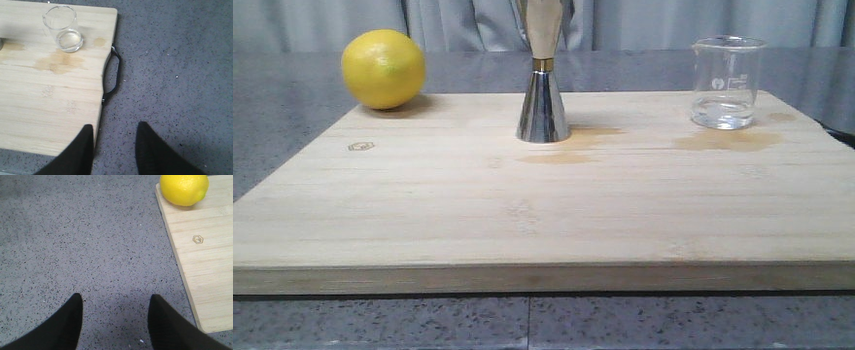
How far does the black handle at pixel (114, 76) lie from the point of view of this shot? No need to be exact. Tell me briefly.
Somewhere near 32 centimeters.
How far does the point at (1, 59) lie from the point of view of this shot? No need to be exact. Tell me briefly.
Somewhere near 32 centimeters.
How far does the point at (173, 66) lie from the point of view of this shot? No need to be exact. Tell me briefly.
Somewhere near 32 centimeters.
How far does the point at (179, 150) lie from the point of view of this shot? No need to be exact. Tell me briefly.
Somewhere near 27 centimeters.
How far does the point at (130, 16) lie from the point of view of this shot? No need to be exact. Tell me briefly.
Somewhere near 38 centimeters.
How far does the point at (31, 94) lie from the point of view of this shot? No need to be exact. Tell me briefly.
Somewhere near 29 centimeters.
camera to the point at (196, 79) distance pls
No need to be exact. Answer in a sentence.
It's roughly 31 centimeters from the lens.
